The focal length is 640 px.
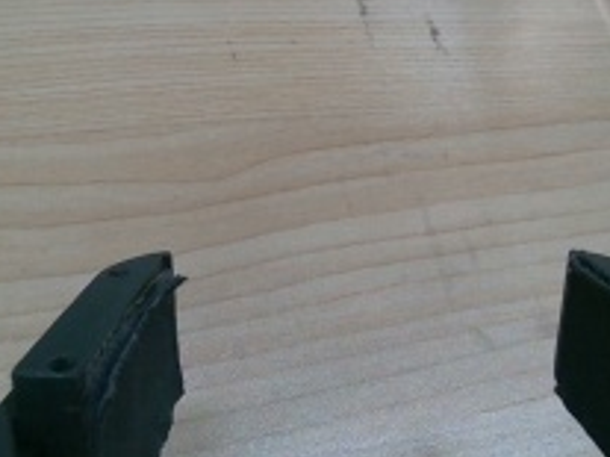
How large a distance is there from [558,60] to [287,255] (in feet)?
0.370

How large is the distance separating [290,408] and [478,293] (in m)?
0.053

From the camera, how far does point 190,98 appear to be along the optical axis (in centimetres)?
17.9

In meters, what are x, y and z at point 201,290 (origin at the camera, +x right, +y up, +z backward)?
(-0.023, -0.014, -0.146)

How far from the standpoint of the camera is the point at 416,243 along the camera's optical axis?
6.21 inches

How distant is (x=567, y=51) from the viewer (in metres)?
0.204

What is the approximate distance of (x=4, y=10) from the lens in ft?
0.634

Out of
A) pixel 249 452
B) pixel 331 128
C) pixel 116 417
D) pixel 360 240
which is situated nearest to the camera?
pixel 116 417

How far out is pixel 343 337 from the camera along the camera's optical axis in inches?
5.58

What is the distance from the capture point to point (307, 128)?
0.176 m

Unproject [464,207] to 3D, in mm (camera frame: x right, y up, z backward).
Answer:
(41, 5, -165)

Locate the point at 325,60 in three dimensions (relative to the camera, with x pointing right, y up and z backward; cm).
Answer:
(0.6, 5.0, -19.3)

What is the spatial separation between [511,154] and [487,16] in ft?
0.195

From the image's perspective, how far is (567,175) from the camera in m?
0.174

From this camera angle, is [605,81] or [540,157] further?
[605,81]

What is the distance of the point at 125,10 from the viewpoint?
19.8cm

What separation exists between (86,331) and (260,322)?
0.070 m

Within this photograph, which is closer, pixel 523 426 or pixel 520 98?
pixel 523 426

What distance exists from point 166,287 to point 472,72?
0.137 m

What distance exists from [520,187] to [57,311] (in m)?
0.119

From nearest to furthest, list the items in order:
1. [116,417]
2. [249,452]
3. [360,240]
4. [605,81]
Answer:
[116,417] < [249,452] < [360,240] < [605,81]

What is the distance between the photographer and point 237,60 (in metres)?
0.190

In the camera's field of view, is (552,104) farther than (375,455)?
Yes
